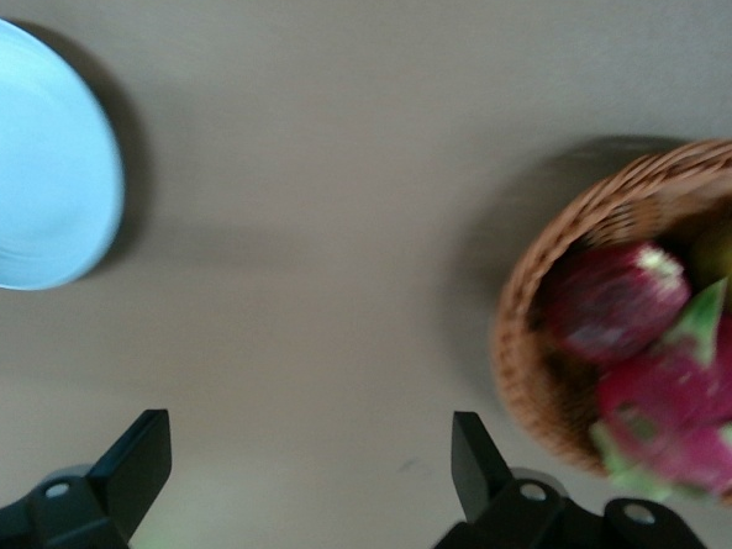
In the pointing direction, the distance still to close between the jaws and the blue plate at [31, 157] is 20.0 centimetres.
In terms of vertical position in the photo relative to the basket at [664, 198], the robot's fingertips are further down.
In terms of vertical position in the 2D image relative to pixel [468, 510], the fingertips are further up.
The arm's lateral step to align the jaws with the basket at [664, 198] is 22.5 centimetres right.
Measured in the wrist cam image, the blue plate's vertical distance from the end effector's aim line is 12.0 centimetres up.
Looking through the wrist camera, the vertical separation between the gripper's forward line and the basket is 8.9 centimetres up.
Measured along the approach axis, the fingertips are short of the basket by 15.9 centimetres.
